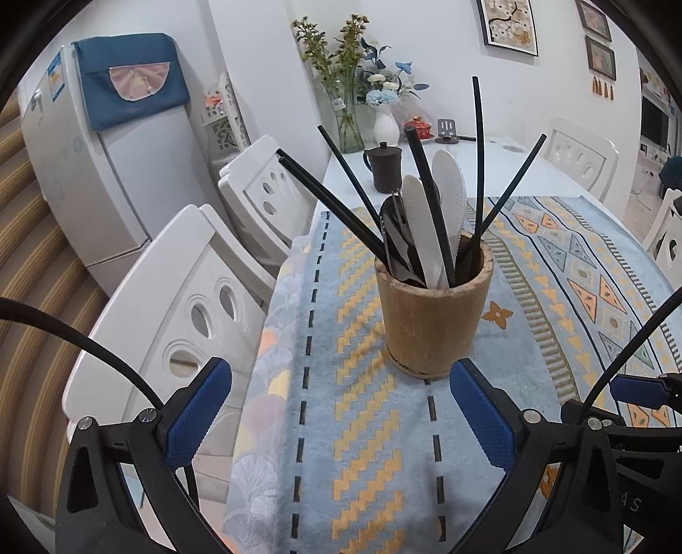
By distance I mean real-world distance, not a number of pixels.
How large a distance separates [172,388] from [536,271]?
48.9 centimetres

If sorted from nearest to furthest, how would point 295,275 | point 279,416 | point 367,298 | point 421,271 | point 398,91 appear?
point 421,271
point 279,416
point 367,298
point 295,275
point 398,91

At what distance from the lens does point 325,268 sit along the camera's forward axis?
0.392 metres

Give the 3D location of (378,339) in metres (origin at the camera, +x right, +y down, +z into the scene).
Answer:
(0.044, 0.062, 0.288)

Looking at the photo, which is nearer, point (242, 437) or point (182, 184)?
point (242, 437)

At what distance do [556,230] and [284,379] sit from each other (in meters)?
0.508

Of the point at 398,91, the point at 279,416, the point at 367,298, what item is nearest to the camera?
the point at 279,416

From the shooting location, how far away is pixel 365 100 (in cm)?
72.9

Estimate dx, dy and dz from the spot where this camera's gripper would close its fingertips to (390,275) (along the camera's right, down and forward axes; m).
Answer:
(0.037, -0.041, 0.058)

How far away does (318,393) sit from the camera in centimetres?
25.3

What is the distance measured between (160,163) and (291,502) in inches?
39.79

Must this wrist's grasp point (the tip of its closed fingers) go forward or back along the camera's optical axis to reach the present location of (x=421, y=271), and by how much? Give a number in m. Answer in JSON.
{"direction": "forward", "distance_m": 0.060}

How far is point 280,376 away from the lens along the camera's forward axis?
0.272 metres

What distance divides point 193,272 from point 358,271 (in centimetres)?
22.8

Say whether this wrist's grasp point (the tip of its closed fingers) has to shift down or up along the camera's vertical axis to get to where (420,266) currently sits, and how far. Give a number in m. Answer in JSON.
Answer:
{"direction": "up", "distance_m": 0.047}

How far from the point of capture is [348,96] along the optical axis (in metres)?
0.747

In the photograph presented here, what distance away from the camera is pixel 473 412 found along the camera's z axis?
0.272ft

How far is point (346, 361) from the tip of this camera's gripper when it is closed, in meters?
0.153

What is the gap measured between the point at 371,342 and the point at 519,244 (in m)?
0.287

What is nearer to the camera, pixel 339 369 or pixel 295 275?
pixel 339 369

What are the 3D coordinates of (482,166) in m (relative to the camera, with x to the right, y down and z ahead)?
(0.101, -0.082, 0.152)

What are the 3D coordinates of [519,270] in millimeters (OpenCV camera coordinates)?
(258, -19, 312)

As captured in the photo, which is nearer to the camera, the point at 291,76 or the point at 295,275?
the point at 295,275

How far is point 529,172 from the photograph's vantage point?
0.566 metres

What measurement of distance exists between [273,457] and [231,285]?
0.249 metres

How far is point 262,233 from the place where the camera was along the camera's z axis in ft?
1.654

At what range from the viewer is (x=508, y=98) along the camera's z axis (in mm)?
707
